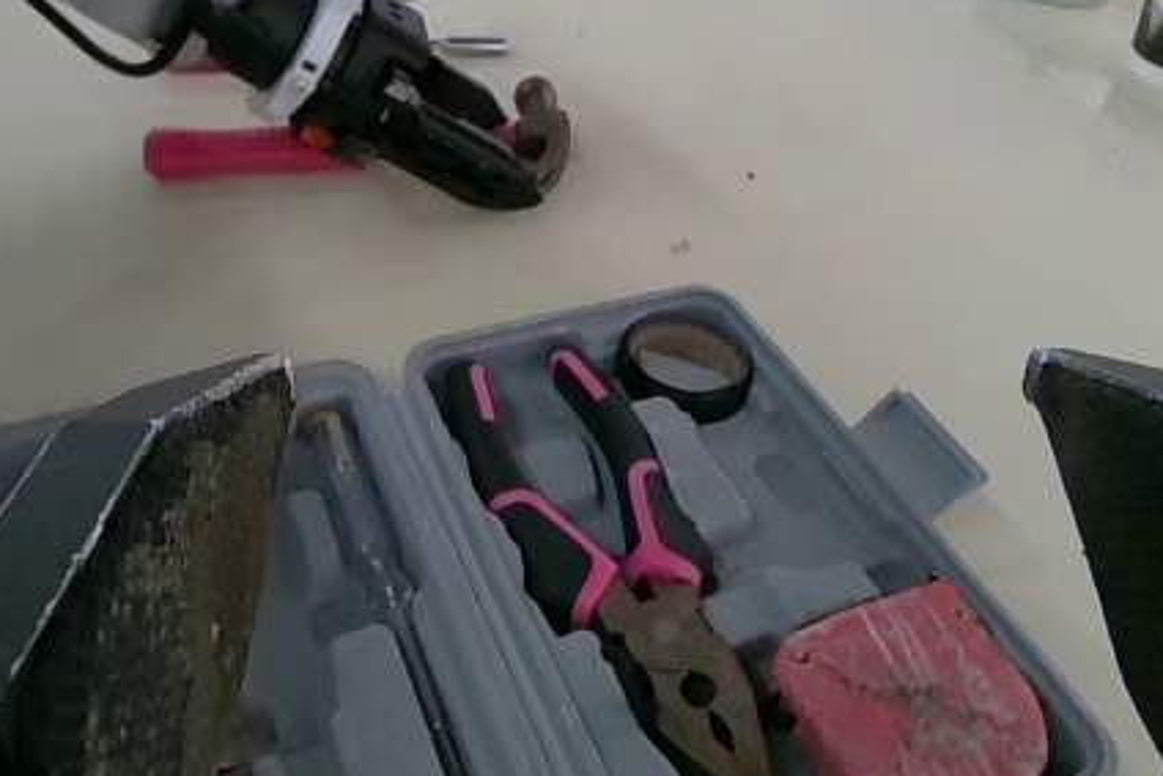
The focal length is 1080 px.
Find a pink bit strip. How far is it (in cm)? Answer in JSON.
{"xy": [604, 571], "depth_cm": 27.0}
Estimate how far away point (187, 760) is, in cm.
7.2
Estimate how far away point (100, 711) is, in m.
0.062
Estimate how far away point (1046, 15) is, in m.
0.677
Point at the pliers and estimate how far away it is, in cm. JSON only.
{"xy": [684, 681], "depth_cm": 25.3}
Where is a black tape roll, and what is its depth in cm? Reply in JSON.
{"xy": [659, 338], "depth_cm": 34.8}
